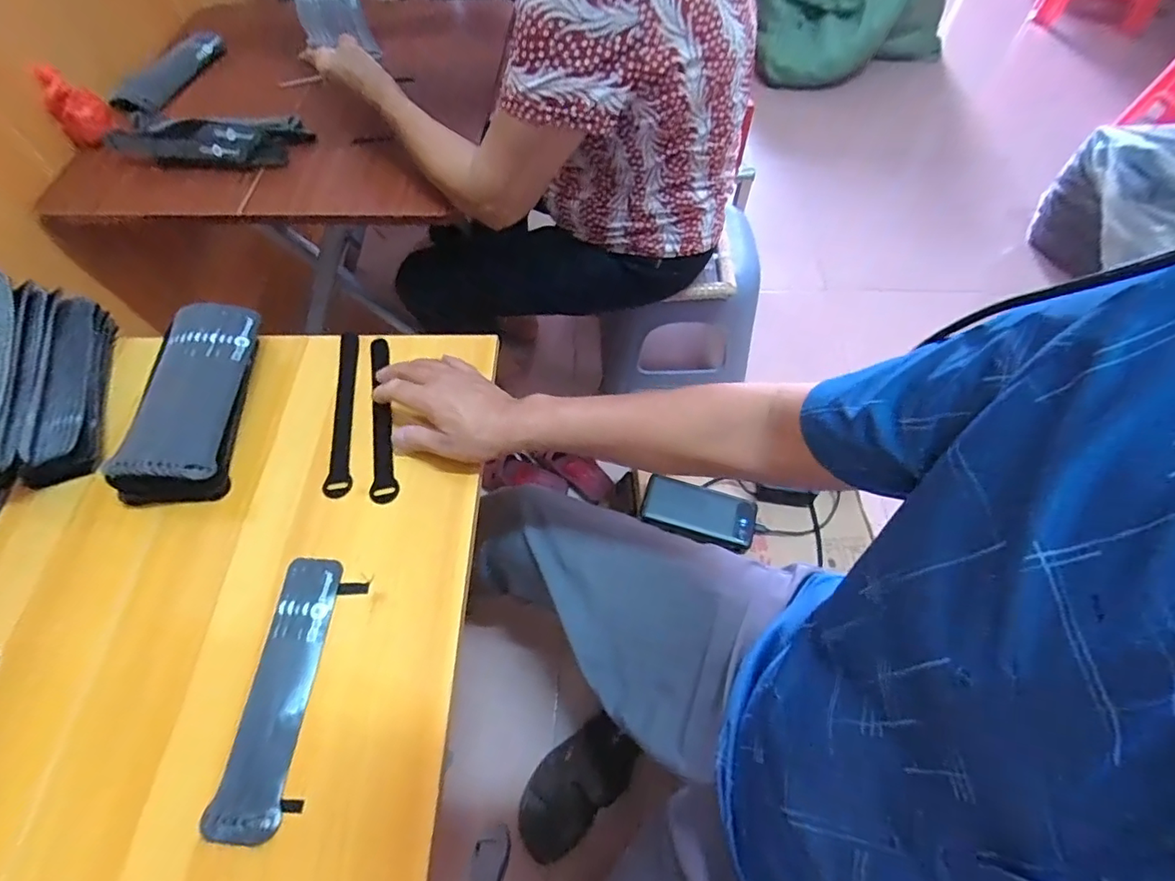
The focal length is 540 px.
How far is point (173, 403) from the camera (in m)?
0.513
